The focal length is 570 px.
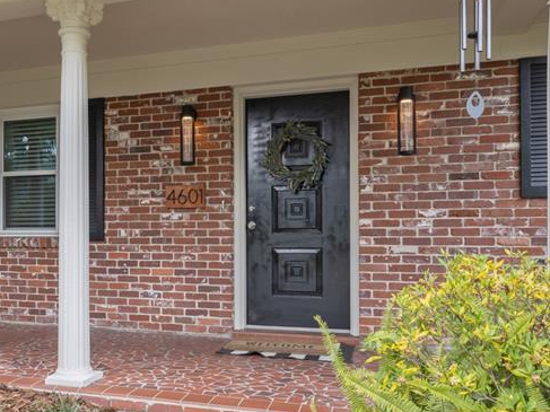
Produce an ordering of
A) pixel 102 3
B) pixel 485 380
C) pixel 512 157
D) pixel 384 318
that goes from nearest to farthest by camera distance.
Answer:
pixel 485 380
pixel 384 318
pixel 102 3
pixel 512 157

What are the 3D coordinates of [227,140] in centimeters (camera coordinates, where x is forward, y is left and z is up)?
(492, 42, 55)

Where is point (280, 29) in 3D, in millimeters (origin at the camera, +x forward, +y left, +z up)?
(4627, -15, 1367)

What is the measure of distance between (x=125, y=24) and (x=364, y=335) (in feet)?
9.95

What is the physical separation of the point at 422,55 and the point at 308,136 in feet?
3.34

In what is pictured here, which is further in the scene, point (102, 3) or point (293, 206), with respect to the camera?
point (293, 206)

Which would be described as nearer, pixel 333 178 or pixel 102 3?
pixel 102 3

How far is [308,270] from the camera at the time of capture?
490 cm

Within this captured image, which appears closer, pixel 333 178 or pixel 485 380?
pixel 485 380

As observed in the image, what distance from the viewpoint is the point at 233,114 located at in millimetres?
4928

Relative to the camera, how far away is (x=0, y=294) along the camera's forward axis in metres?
5.23

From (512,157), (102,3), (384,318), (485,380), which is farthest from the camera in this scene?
(512,157)

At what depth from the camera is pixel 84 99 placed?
11.2ft

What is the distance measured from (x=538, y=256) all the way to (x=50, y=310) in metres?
4.04

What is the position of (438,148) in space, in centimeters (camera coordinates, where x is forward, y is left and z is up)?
(469, -119, 43)

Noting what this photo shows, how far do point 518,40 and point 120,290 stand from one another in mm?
3690

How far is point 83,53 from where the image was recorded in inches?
135

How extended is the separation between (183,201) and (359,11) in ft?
6.60

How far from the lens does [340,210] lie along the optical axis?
4.88 metres

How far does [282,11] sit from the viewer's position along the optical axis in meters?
4.26

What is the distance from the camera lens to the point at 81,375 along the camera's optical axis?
3.24 m

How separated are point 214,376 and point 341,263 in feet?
5.65

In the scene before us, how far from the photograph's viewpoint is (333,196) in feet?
16.1
